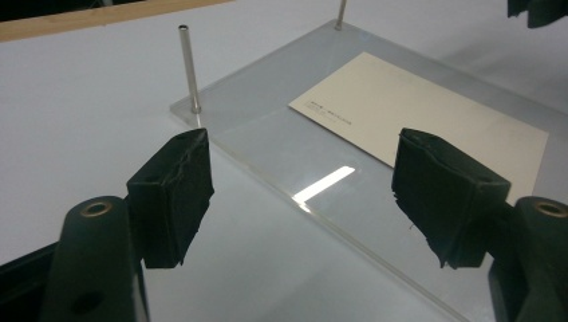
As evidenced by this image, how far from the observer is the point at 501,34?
0.387 meters

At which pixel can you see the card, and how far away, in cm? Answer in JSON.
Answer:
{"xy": [417, 110], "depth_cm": 25.1}

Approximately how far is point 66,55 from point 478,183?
0.338 m

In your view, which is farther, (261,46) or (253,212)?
(261,46)

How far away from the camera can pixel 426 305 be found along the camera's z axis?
144 millimetres

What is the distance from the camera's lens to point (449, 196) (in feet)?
0.258

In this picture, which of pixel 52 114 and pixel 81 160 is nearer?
pixel 81 160

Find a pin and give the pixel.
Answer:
(188,69)

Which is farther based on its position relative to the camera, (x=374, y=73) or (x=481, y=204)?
(x=374, y=73)

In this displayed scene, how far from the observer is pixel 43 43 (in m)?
0.280

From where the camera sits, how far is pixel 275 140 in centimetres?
21.5

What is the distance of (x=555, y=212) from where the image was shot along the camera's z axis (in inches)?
2.68

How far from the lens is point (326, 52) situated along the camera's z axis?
1.015 feet

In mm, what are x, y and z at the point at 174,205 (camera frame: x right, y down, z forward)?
(-28, 12, 75)

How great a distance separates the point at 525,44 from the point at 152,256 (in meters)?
0.484

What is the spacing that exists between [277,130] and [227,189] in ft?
0.214

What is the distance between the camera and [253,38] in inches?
12.64

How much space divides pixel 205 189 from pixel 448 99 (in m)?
0.255

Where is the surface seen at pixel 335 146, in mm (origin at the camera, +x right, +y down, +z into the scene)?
(39, -10, 216)
